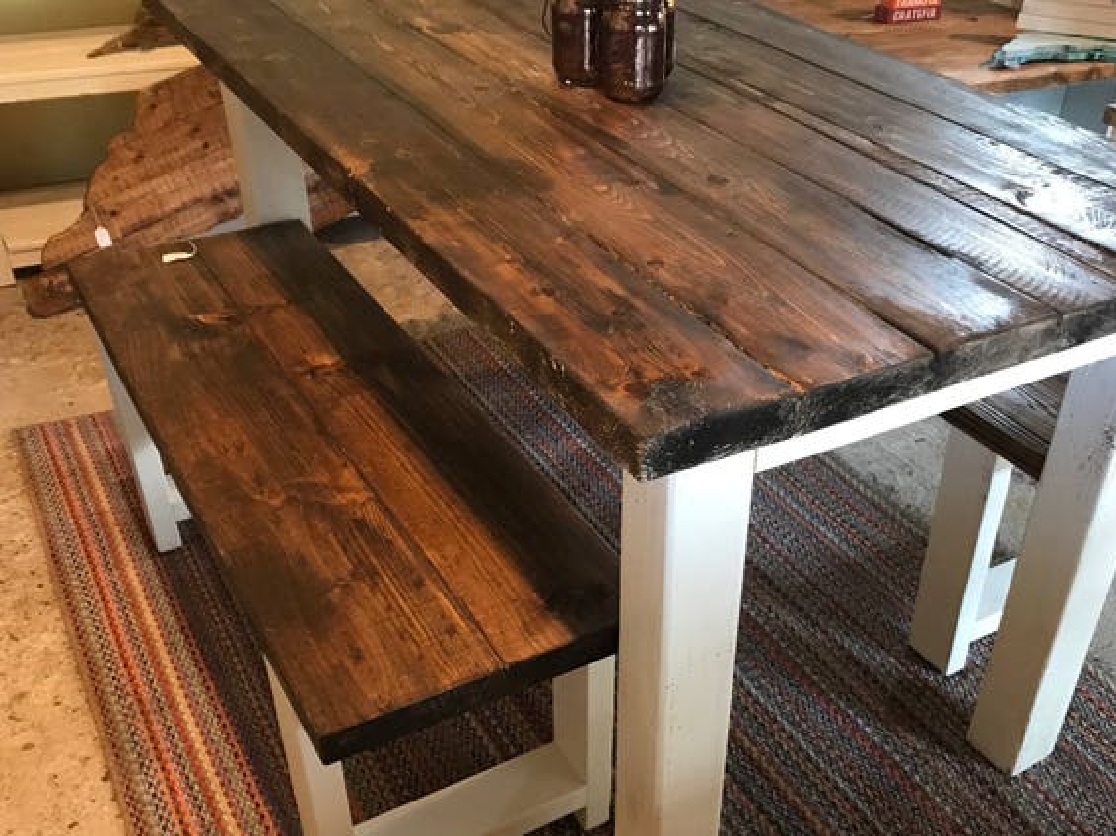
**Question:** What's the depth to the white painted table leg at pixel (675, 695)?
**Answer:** About 235 cm.

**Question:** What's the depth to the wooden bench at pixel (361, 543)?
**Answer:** About 247 cm.

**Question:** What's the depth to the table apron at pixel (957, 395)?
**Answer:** About 231 cm.

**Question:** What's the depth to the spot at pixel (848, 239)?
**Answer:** About 239 cm.

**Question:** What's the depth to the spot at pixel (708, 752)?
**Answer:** About 245 cm.

